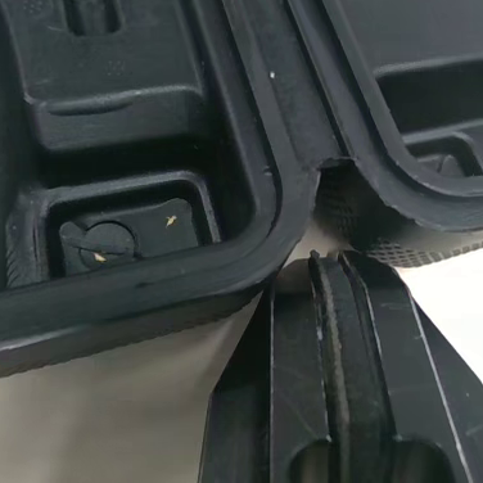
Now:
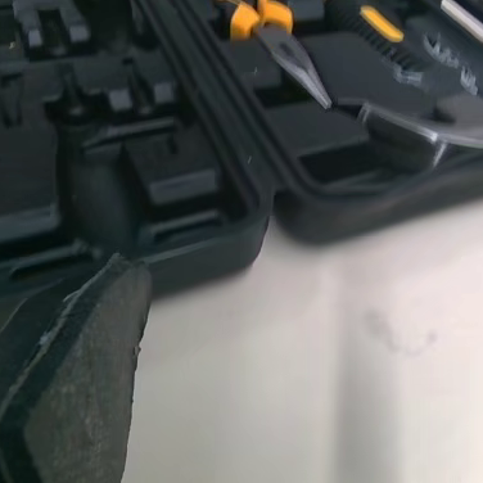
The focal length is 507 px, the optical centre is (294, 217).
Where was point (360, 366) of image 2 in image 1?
out of view
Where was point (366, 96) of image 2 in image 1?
out of view
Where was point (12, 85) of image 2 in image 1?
out of view
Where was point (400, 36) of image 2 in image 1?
out of view
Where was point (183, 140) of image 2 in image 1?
[133, 1]
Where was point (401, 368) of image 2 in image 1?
out of view
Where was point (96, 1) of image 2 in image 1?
out of view
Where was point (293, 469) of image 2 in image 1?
out of view
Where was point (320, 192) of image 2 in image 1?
[420, 180]
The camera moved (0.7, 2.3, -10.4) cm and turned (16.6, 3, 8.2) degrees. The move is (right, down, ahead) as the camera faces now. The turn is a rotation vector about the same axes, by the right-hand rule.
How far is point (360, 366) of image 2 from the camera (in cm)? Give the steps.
Match in image 1: out of view, so can't triangulate
Depth by eye ≈ 16.4 cm
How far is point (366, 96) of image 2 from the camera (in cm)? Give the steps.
Match in image 1: out of view, so can't triangulate
Depth by eye ≈ 22.7 cm
